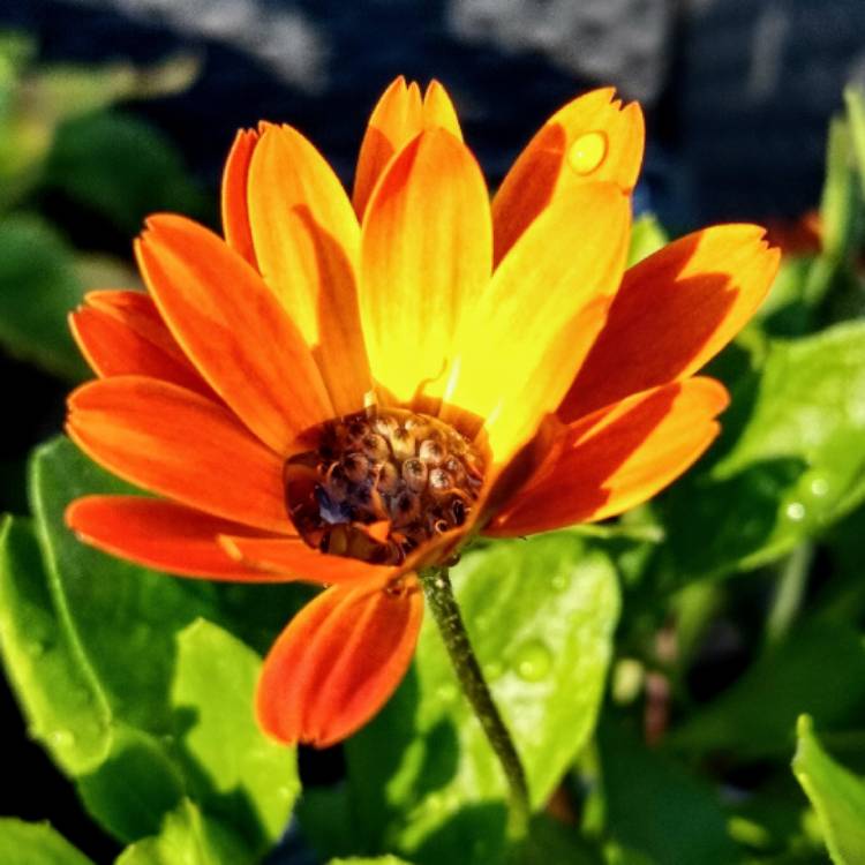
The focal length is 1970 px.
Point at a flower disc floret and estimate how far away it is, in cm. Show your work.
Pixel: (382, 484)
Edges: (287, 498), (483, 466)
Apparent span = sqrt((483 - 287)^2 + (498 - 466)^2) = 199 px
True span: about 1.5 cm
Depth = focal length * true span / apparent span = 1970 * 1.5 / 199 = 14.8 cm
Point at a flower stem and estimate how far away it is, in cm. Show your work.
Pixel: (479, 694)
Edges: (430, 570), (527, 830)
Apparent span = sqrt((527 - 430)^2 + (830 - 570)^2) = 278 px
True span: about 1.9 cm
Depth = focal length * true span / apparent span = 1970 * 1.9 / 278 = 13.5 cm
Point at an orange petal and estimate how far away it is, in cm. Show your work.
Pixel: (309, 255)
Edges: (272, 126), (353, 410)
Apparent span = sqrt((353 - 272)^2 + (410 - 126)^2) = 295 px
True span: about 2.1 cm
Depth = focal length * true span / apparent span = 1970 * 2.1 / 295 = 14.0 cm
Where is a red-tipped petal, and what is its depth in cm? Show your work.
Pixel: (617, 457)
Edges: (486, 533), (726, 392)
Apparent span = sqrt((726 - 486)^2 + (533 - 392)^2) = 278 px
True span: about 1.8 cm
Depth = focal length * true span / apparent span = 1970 * 1.8 / 278 = 12.8 cm
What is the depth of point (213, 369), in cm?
13.2
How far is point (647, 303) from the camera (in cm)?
13.4
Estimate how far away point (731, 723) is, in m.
0.203
